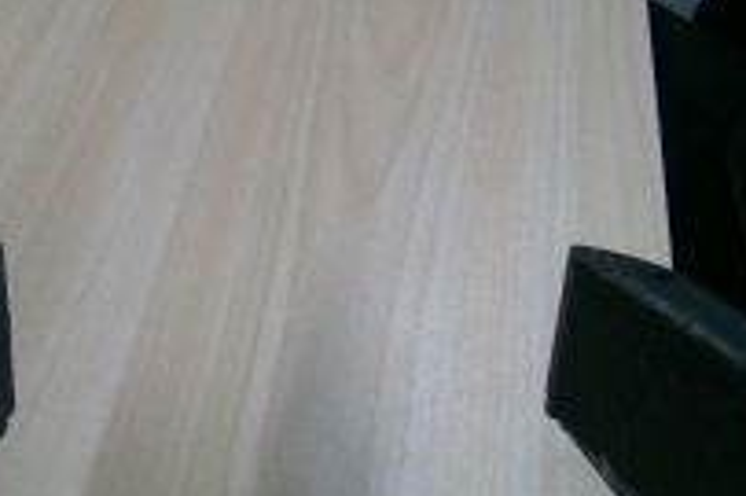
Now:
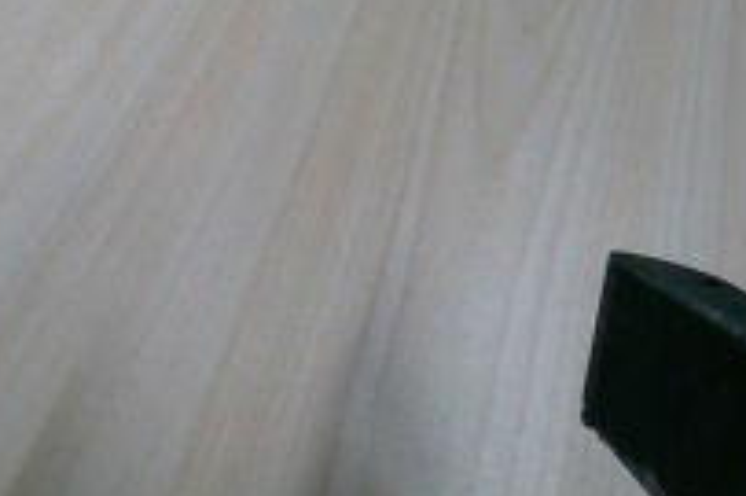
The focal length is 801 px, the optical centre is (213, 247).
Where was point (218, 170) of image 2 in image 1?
[97, 238]
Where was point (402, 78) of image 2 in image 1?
[272, 129]
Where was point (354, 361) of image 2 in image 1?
[238, 412]
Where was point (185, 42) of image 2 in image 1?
[59, 115]
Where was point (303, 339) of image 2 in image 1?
[187, 396]
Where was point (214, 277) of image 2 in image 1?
[98, 344]
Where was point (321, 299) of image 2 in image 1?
[203, 354]
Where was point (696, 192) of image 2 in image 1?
[556, 211]
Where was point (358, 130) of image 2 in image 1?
[231, 184]
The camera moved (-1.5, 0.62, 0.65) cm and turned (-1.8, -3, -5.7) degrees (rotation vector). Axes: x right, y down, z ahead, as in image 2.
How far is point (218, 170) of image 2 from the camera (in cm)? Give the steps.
Same point in image 1: (97, 238)
Lens distortion: small
Without the rotation = (97, 238) rotated by (1.8, 3, 5.7) degrees = (142, 204)
Disparity in x = 142 - 218 = -76 px
Pixels from centre = 142 - 213 = -71 px
Depth = (focal length · move right - pixels from centre · move ahead) / disparity = (801 · (-1.5) - (-71) · 0.65) / (-76) = (-1201.5 - (-46.15)) / (-76) = -1155.35 / (-76) = 15.2 cm
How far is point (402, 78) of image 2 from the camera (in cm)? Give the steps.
Same point in image 1: (272, 129)
Lens distortion: small
Without the rotation = (272, 129) rotated by (1.8, 3, 5.7) degrees = (328, 111)
Disparity in x = 328 - 402 = -74 px
Pixels from centre = 328 - 213 = 115 px
Depth = (focal length · move right - pixels from centre · move ahead) / disparity = (801 · (-1.5) - 115 · 0.65) / (-74) = (-1201.5 - 74.75) / (-74) = -1276.25 / (-74) = 17.2 cm
